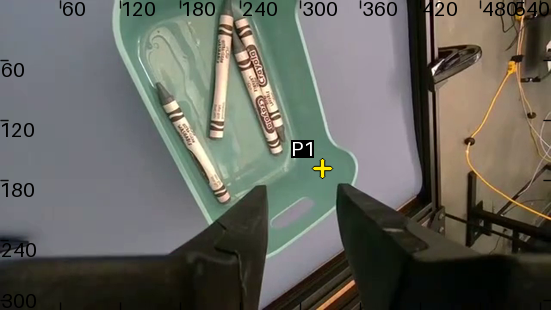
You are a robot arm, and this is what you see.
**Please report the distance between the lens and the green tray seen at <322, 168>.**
21.2cm.

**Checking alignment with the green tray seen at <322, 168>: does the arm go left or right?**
Right.

